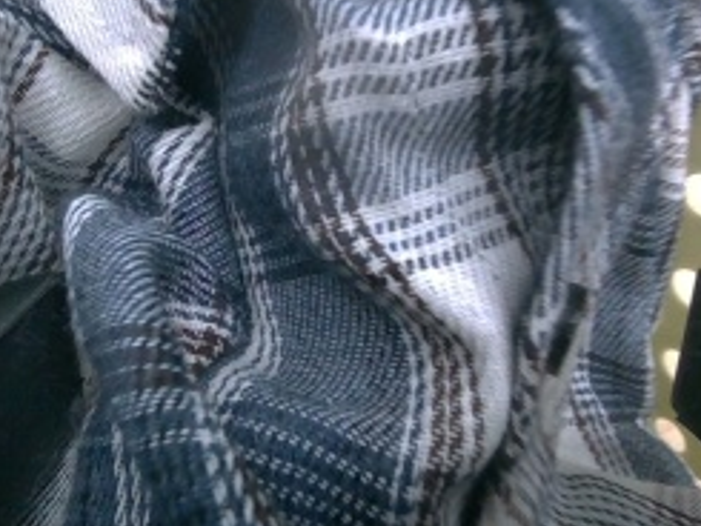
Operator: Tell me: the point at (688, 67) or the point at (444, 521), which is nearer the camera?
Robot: point at (444, 521)
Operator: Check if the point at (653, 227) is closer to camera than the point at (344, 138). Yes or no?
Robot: No
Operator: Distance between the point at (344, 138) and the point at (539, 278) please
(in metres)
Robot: 0.025
